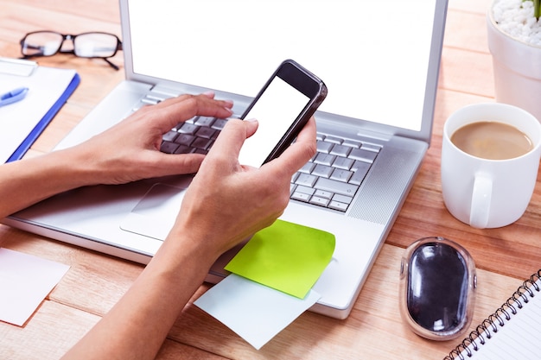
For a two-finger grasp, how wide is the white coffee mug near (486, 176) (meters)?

0.089 meters, roughly.

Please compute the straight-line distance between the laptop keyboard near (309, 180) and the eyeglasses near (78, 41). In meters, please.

Around 0.420 meters.

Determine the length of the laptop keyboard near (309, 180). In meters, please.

0.232 meters.

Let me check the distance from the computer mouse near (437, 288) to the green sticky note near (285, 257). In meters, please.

That's roughly 0.140 meters.

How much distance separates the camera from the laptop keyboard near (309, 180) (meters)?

Somewhere near 1.027 meters.

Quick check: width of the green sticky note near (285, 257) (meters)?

Maybe 0.068 meters.

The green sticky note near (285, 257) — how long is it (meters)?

close to 0.099 meters

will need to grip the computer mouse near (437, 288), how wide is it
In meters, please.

The computer mouse near (437, 288): about 0.067 meters.

